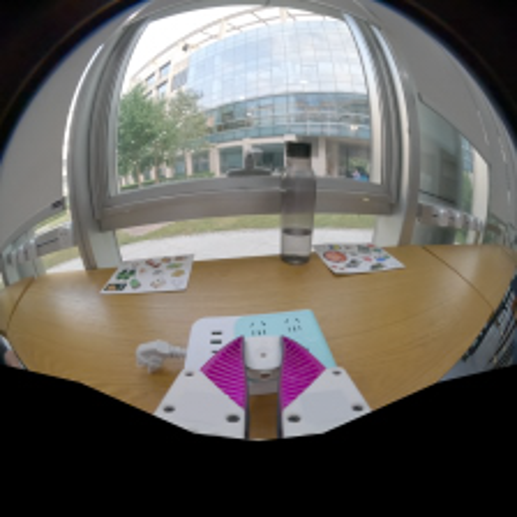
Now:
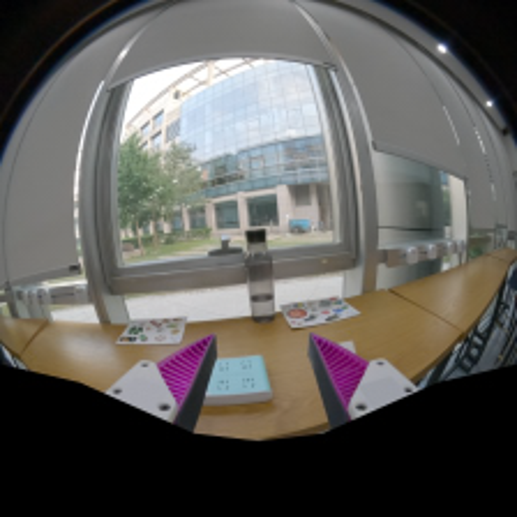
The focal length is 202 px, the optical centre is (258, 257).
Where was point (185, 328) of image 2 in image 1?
[192, 269]
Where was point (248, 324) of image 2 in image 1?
[276, 265]
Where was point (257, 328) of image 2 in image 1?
[290, 271]
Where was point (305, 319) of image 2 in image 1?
[347, 264]
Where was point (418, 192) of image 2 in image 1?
[443, 160]
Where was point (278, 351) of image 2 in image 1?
[324, 304]
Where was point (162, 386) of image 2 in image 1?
on the gripper
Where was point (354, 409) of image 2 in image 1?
on the gripper
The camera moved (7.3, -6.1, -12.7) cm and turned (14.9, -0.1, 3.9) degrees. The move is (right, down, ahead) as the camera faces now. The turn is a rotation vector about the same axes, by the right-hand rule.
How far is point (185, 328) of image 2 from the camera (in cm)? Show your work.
In image 1: (192, 269)
Lens distortion: too large to triangulate
Estimated depth ≈ 52.7 cm
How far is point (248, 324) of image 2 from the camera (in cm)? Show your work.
In image 1: (276, 265)
Lens distortion: small
With the camera's turn undone = (276, 265) rotated by (-14.9, 0.1, -3.9) degrees = (280, 318)
Parallax in x = 280 − 248 = 32 px
Pixels from centre = 280 − 258 = 22 px
Depth = (focal length × move right − pixels from centre × move ahead) / parallax = (202 × 7.3 − 22 × (-12.7)) / 32 = (1474.6 − (-279.4)) / 32 = 1754 / 32 = 54.8 cm
